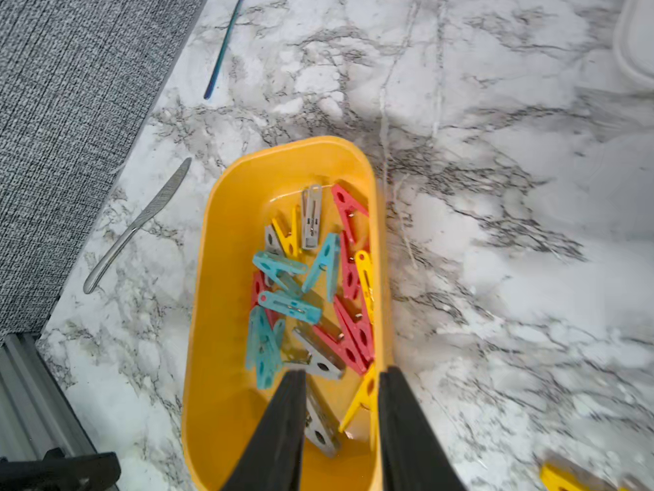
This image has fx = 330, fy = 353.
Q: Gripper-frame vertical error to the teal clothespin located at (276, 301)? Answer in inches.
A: down: 4.7in
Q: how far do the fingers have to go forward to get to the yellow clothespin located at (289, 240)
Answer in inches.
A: 8.1in
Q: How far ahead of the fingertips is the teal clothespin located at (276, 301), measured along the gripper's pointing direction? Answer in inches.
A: 6.5in
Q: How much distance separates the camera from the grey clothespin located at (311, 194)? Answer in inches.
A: 12.6in
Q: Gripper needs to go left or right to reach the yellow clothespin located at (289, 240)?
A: left
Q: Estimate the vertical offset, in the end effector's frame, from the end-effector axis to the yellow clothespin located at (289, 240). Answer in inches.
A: down: 3.3in
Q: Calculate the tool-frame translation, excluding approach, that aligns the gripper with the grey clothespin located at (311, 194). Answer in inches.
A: left: 1.2in and down: 1.9in
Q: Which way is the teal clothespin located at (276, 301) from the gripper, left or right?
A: left
